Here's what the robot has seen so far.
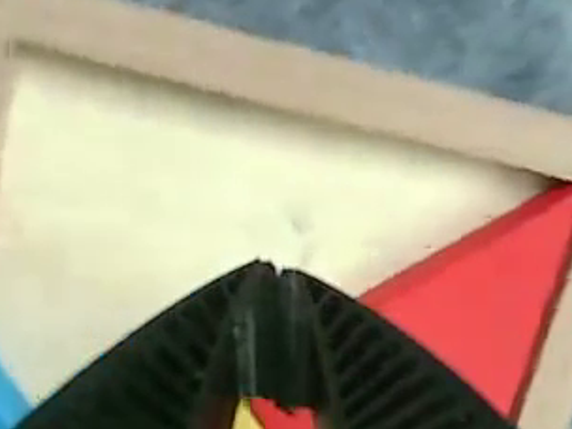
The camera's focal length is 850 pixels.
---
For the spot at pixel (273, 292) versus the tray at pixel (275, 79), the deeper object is the tray at pixel (275, 79).
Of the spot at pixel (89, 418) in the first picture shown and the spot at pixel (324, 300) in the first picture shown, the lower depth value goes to the spot at pixel (89, 418) in the first picture shown.
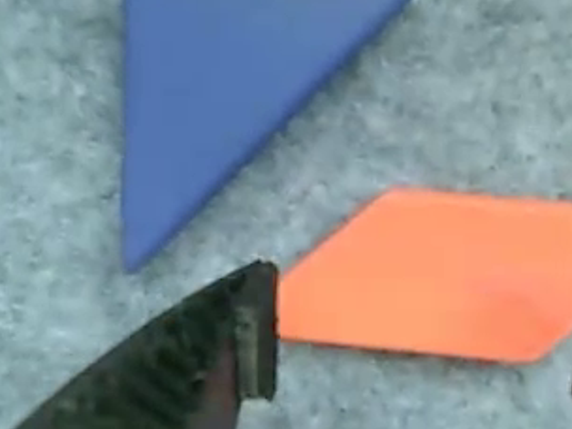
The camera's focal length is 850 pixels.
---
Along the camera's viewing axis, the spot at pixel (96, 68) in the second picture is 14.6 cm out.
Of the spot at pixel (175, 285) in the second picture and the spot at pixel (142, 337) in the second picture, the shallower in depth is the spot at pixel (142, 337) in the second picture.
